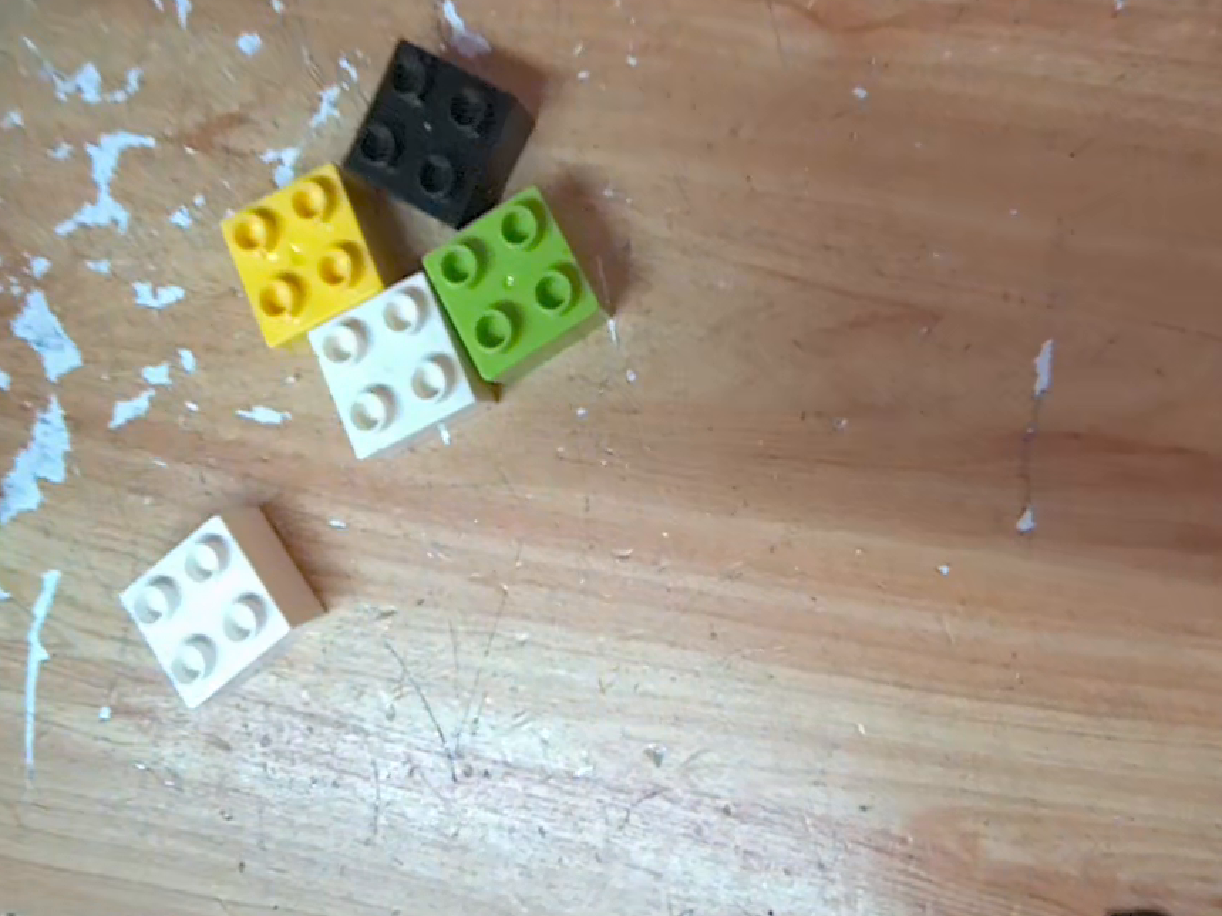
> How far does the camera sit from the yellow brick? (in inches) A rough figure will do.
9 in.
> How about the yellow brick, does it exceed 2 in across? Yes or no?
No.
